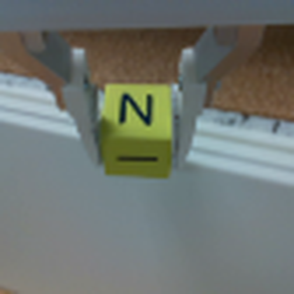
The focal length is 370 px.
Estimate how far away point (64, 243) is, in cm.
31.2
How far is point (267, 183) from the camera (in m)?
0.214
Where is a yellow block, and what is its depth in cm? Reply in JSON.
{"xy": [138, 131], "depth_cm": 18.7}
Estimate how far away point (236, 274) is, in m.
0.264
